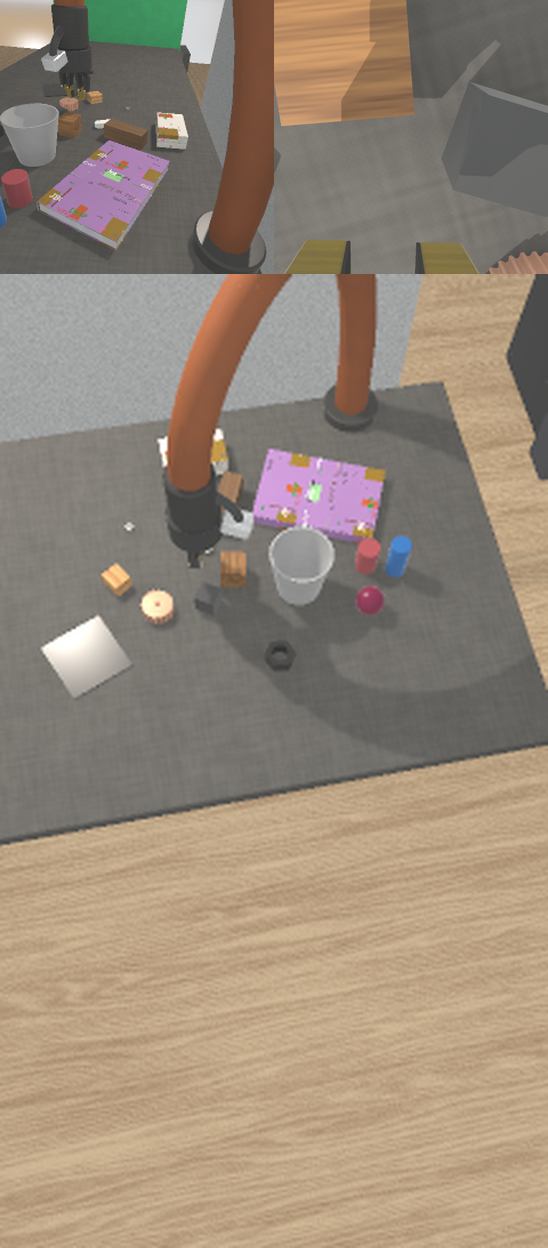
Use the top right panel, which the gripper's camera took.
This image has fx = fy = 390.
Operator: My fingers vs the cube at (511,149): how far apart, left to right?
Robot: right by 3.7 centimetres
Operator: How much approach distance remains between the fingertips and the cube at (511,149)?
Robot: approximately 2.9 centimetres
